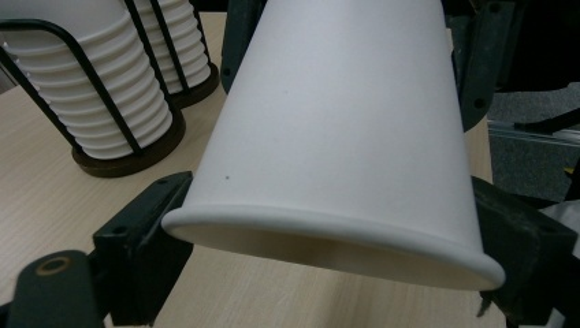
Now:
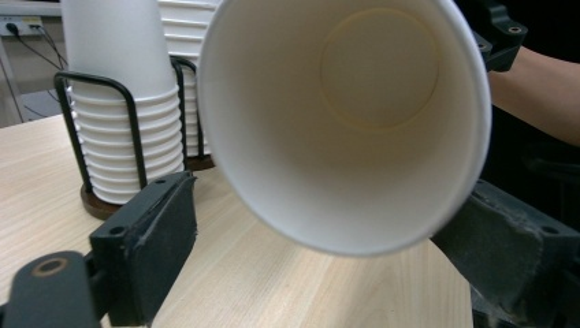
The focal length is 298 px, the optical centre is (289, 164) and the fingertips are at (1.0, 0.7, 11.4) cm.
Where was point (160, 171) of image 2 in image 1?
[141, 117]
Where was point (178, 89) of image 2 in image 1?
[130, 16]
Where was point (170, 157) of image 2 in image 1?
[147, 99]
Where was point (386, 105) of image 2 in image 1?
out of view
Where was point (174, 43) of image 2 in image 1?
out of view
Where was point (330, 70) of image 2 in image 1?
out of view
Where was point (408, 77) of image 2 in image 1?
out of view
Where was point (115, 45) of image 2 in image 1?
out of view
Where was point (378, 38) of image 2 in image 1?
out of view
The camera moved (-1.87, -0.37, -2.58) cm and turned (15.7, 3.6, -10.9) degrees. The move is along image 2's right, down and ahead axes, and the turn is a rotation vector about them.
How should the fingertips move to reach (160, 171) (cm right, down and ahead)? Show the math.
Match in image 1: (141, 117)
Lens distortion: small
Without the rotation = (141, 117) rotated by (-15.7, -3.6, 10.9) degrees = (124, 169)
Disparity in x = 124 − 160 = -36 px
Pixels from centre = 124 − 289 = -165 px
Depth = (focal length × move right − pixels from centre × move ahead) / disparity = (298 × (-1.87) − (-165) × (-2.58)) / (-36) = (-557.26 − 425.7) / (-36) = -982.96 / (-36) = 27.3 cm
Right of the camera = (x − centre x) × depth / focal length = (160 − 289) × 27.3 / 298 = -11.8 cm
Down from the camera = (y − centre y) × depth / focal length = (171 − 164) × 27.3 / 298 = 0.6 cm
Offset = (right, down, depth) − fingertips = (-11.8, 0.6, 27.3) − (1.0, 0.7, 11.4) = (-12.8, -0.1, 15.9) cm
Between the fingers? no
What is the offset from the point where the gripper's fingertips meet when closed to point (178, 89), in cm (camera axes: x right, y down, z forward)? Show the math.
Match in image 1: (130, 16)
Lens distortion: small
Without the rotation = (130, 16) rotated by (-15.7, -3.6, 10.9) degrees = (145, 78)
Disparity in x = 145 − 178 = -33 px
Pixels from centre = 145 − 289 = -144 px
Depth = (focal length × move right − pixels from centre × move ahead) / disparity = (298 × (-1.87) − (-144) × (-2.58)) / (-33) = (-557.26 − 371.52) / (-33) = -928.78 / (-33) = 28.1 cm
Right of the camera = (x − centre x) × depth / focal length = (178 − 289) × 28.1 / 298 = -10.5 cm
Down from the camera = (y − centre y) × depth / focal length = (89 − 164) × 28.1 / 298 = -7.1 cm
Offset = (right, down, depth) − fingertips = (-10.5, -7.1, 28.1) − (1.0, 0.7, 11.4) = (-11.5, -7.8, 16.7) cm
Between the fingers? no
